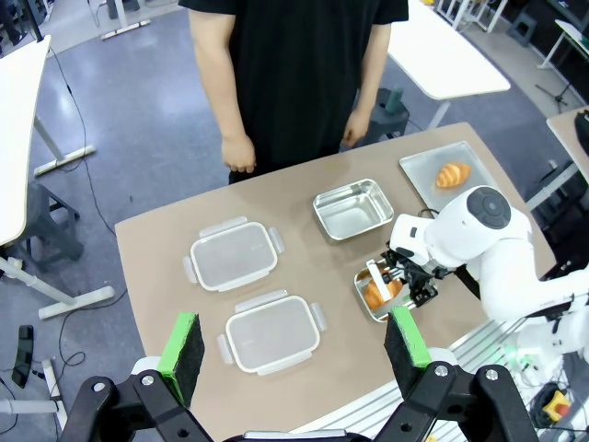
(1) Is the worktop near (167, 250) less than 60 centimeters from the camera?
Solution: No
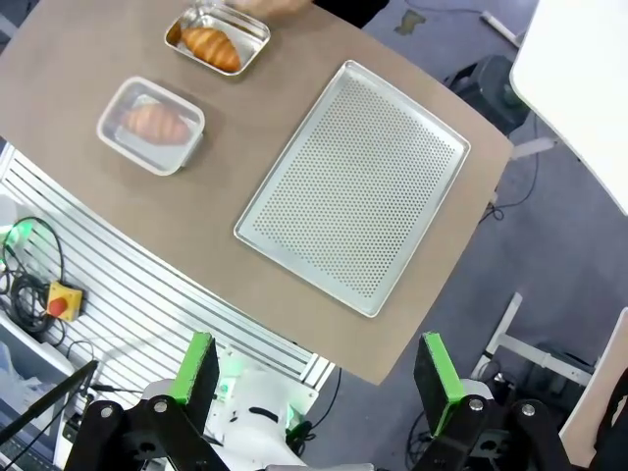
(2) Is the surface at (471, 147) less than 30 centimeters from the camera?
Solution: No
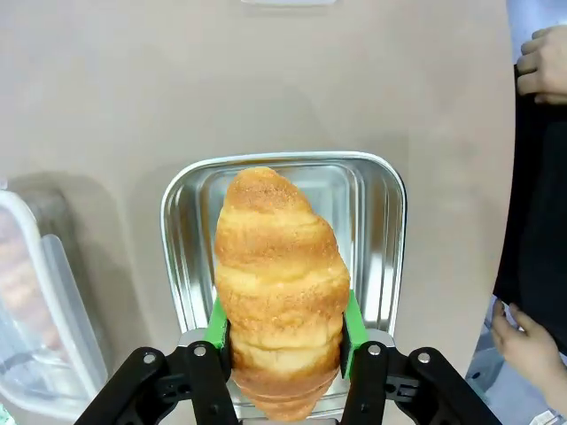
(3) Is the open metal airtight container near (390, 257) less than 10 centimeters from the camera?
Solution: No
